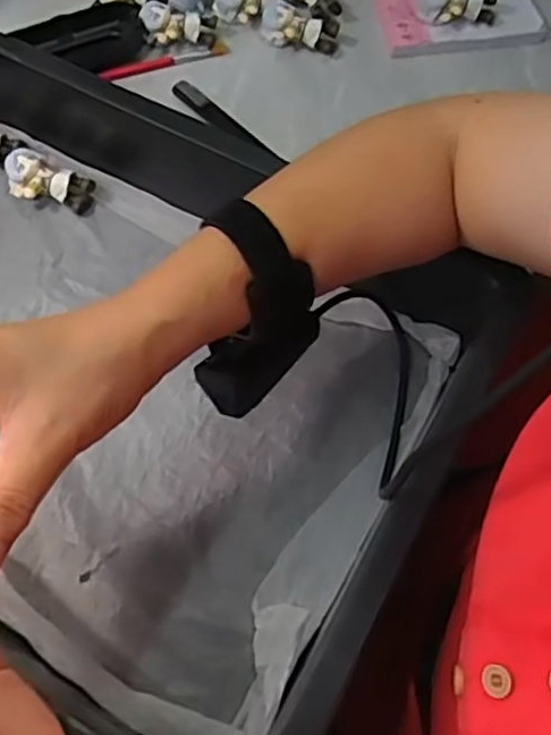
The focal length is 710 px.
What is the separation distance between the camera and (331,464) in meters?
0.424

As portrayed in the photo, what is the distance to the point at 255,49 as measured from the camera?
0.554 metres

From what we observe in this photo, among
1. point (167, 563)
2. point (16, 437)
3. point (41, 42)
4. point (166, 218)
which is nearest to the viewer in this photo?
point (16, 437)

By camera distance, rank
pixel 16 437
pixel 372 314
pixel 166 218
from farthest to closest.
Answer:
pixel 166 218, pixel 372 314, pixel 16 437

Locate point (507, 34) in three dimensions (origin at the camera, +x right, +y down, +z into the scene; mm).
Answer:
(180, -259, 532)

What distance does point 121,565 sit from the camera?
395 millimetres

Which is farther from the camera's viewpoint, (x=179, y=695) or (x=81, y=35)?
(x=81, y=35)

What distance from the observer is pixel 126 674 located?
0.369m

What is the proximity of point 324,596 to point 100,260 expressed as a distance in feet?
0.868

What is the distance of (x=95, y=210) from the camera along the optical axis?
504 mm

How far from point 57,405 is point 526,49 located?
1.539ft

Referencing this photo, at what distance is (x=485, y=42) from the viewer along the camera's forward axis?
53.5 cm

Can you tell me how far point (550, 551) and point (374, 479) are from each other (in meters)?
0.154

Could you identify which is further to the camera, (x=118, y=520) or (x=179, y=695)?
(x=118, y=520)

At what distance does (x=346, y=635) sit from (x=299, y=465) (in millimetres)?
134

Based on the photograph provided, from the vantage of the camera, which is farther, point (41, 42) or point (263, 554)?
point (41, 42)

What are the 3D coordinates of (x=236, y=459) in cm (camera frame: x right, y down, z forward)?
(-2.3, 5.5, 42.7)

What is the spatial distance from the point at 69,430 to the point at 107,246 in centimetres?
25.5

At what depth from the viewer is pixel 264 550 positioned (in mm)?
402

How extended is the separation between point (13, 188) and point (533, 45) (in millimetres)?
408

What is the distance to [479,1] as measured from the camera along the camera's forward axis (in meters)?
0.520

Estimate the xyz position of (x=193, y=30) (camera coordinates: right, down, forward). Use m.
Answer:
(-0.065, -0.268, 0.554)

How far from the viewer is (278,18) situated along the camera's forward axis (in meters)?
0.544
